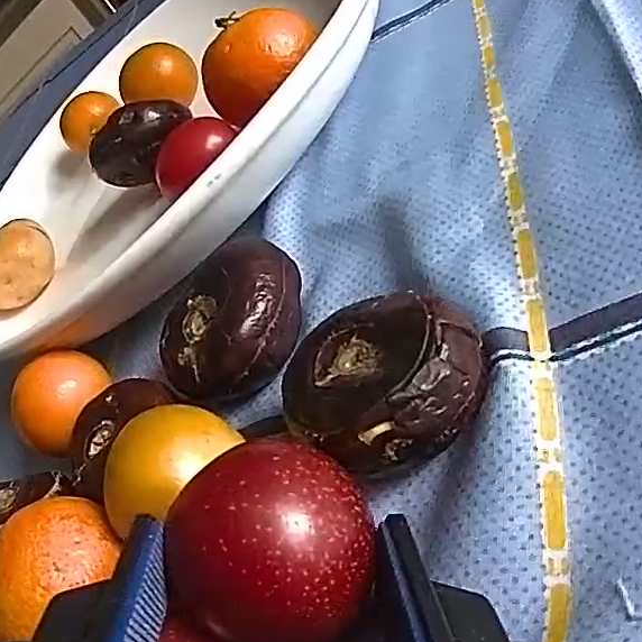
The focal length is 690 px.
Query: In a camera coordinate system whose z axis points into the scene, would the dark fruit at x=390, y=377 sit at a lower z than the small red tomato at x=190, y=149?
Result: yes
Query: In a mirror-image copy of this picture, where would the small red tomato at x=190, y=149 be relative to the dark fruit at x=390, y=377: right or left?
Result: right
Query: Using the usual image convention with the origin at the top-left corner, which has a greater row index: the small red tomato at x=190, y=149 or the dark fruit at x=390, y=377?
Result: the dark fruit
Query: Counting items across the picture from one side, which side, left or right, should you count from for the dark fruit at x=390, y=377 to be counted before the small red tomato at x=190, y=149?
Result: right
